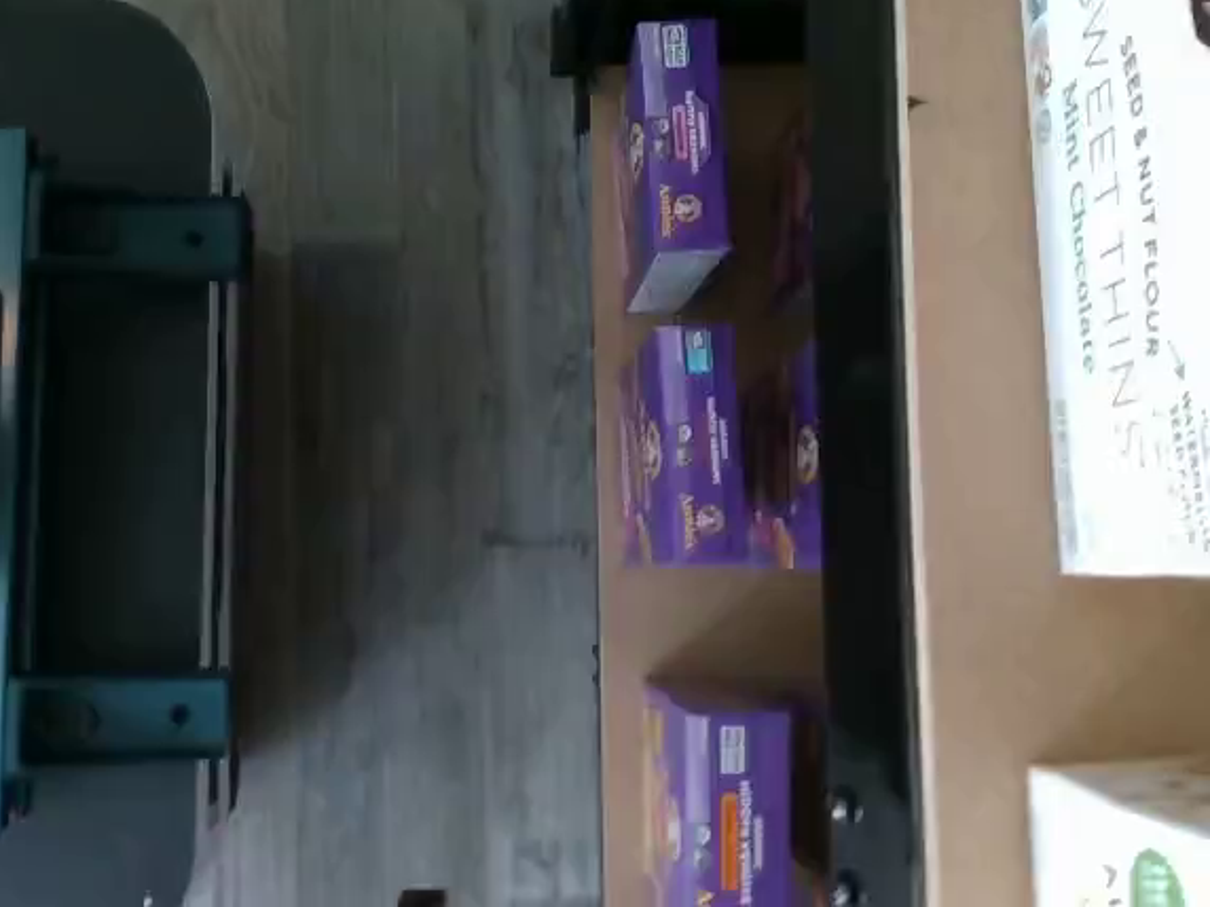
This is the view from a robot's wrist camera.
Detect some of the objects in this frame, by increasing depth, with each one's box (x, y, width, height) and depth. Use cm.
- white green box: [1030, 757, 180, 150], 22.9 cm
- purple box: [645, 689, 153, 218], 70.7 cm
- purple box: [620, 326, 131, 238], 73.0 cm
- purple box: [618, 19, 114, 294], 74.8 cm
- purple box: [742, 343, 81, 228], 83.0 cm

